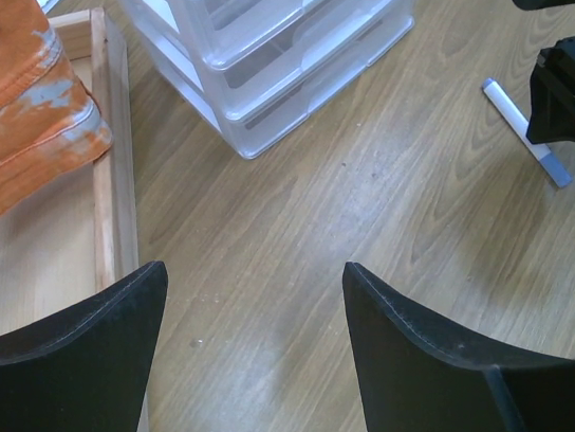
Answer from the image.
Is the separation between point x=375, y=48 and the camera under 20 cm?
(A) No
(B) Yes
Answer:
A
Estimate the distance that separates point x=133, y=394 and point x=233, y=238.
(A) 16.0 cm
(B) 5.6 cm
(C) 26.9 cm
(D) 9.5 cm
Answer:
C
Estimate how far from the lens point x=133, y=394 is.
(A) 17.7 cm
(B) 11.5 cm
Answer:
B
